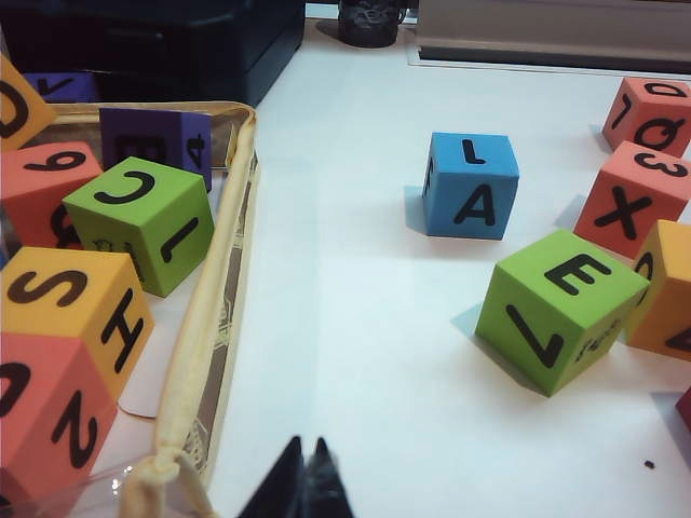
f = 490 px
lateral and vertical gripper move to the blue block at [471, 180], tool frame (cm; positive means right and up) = 7.7, -2.2
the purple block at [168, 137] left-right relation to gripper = left
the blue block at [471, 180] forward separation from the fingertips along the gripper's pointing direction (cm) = 21.8
